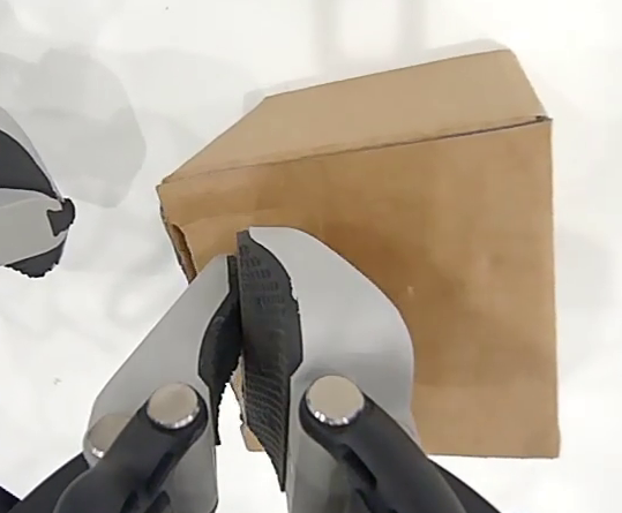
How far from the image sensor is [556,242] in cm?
19.4

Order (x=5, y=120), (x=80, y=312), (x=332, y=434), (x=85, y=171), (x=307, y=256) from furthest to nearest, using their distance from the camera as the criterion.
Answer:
1. (x=80, y=312)
2. (x=85, y=171)
3. (x=5, y=120)
4. (x=307, y=256)
5. (x=332, y=434)

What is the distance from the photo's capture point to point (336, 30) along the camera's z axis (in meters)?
0.179

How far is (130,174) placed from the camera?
22.2 centimetres

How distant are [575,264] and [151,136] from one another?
163 millimetres

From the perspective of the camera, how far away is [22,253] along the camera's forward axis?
0.159m

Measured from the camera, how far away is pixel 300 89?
18.7 cm

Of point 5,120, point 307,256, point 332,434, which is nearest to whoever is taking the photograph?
point 332,434

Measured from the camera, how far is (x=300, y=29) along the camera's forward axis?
0.181 metres

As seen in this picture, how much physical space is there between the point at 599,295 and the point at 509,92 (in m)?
0.107

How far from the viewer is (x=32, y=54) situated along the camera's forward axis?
20.7 cm

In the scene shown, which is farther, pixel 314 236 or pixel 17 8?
pixel 17 8

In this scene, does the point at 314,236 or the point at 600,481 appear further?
the point at 600,481

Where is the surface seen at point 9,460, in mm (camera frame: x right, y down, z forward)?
(-196, 132, 339)

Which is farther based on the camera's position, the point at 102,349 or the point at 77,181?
the point at 102,349

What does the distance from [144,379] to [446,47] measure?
0.450ft

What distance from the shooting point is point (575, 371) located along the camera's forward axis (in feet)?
0.705

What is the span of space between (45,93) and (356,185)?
16.4 centimetres

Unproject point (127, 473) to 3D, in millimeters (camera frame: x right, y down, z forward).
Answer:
(-25, 30, 73)

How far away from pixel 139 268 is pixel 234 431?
99 mm

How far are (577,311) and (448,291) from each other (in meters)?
0.113

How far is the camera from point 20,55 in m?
0.208

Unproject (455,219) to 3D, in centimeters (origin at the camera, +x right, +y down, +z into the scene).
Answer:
(2.7, -0.7, 10.9)
